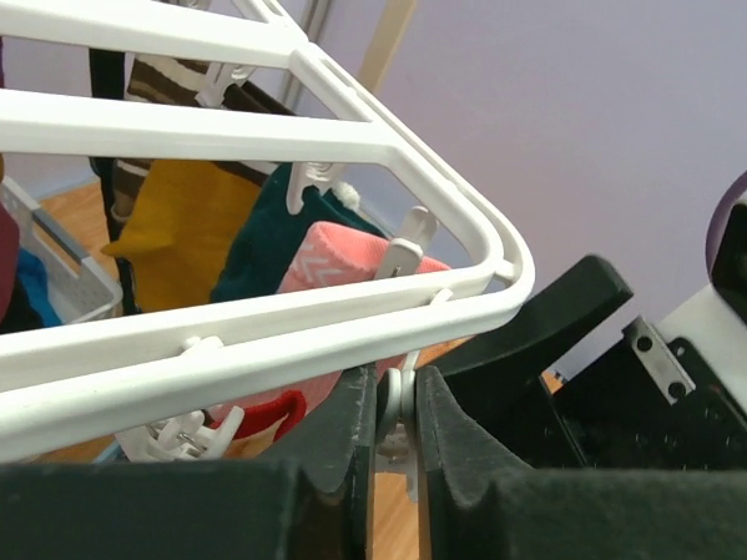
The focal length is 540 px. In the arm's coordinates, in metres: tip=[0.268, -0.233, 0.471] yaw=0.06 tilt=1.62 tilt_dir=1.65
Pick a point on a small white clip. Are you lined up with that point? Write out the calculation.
Small white clip: at (404, 255)
Going straight down, the gripper lands at: (398, 371)
Offset right in the picture ~ 0.000 m
Offset up in the picture ~ 0.049 m
Picture right, in the arm's axes = (cos(yaw), sin(yaw)) = (cos(0.06), sin(0.06)) = (0.998, 0.060)
Picture up, in the arm's axes = (-sin(yaw), cos(yaw)) = (-0.060, 0.998)
Move = offset right * picture right + offset up * picture up = 0.000 * (0.998, 0.060) + 0.049 * (-0.060, 0.998) = (-0.003, 0.049) m
New position = tip + move = (0.268, -0.233) + (-0.003, 0.049) = (0.265, -0.184) m
Distance to move = sqrt((-0.003)**2 + 0.049**2) = 0.049 m
Lined up (within 0.02 m)? 0.049 >= 0.02, so no
